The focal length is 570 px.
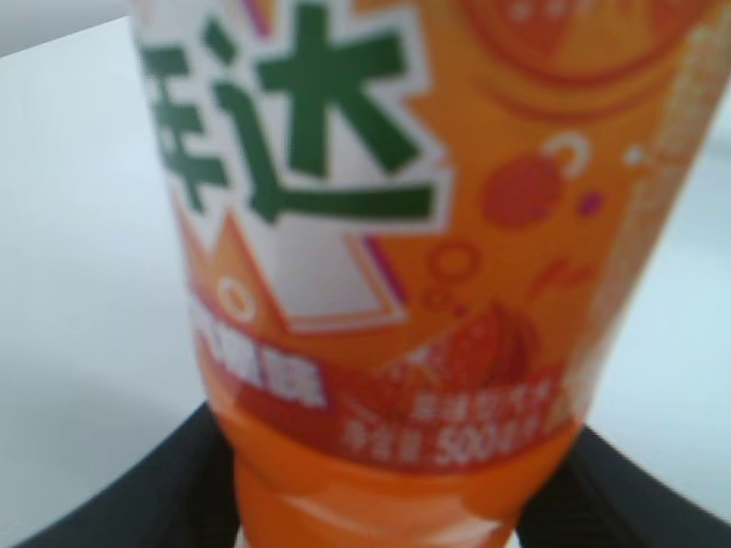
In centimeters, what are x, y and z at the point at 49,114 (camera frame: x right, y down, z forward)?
(-18.7, -9.4, 33.6)

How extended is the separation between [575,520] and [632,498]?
0.010 metres

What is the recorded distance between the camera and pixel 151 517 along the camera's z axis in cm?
7.5

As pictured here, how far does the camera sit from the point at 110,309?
0.216m

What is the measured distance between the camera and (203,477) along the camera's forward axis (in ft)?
0.292

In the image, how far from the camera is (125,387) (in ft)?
0.622

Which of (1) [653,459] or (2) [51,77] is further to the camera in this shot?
(2) [51,77]

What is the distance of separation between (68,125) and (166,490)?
0.308 meters

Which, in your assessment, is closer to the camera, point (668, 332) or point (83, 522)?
point (83, 522)

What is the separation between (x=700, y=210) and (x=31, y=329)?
30.2cm

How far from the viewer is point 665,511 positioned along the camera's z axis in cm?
7.4

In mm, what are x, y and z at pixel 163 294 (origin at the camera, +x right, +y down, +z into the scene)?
(-80, 8, 225)

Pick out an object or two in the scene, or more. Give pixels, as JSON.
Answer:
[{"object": "label", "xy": [378, 229]}]

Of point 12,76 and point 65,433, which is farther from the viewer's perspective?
point 12,76

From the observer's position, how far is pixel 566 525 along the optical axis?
88 mm

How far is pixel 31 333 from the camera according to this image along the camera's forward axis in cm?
20.5

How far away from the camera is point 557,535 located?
9.2cm

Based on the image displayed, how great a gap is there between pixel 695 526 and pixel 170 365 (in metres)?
0.167
